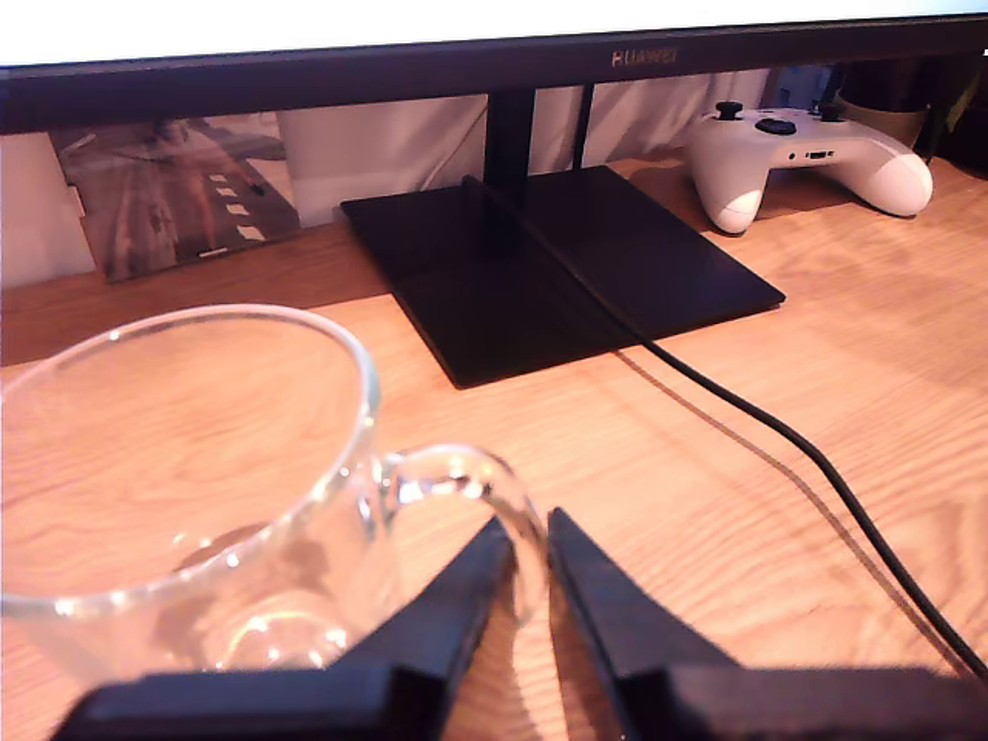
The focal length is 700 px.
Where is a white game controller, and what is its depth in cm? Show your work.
Location: (732, 150)
Edge pixels: (692, 171), (909, 149)
Span in pixels = sqrt((909 - 692)^2 + (171 - 149)^2) = 218 px
Actual span: about 14.0 cm
Distance from the camera = focal length * actual span / span in pixels = 700 * 14.0 / 218 = 45.0 cm
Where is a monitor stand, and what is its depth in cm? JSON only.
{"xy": [491, 304], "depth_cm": 33.8}
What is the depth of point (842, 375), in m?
0.317
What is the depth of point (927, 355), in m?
0.333
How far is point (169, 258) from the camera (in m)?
0.356
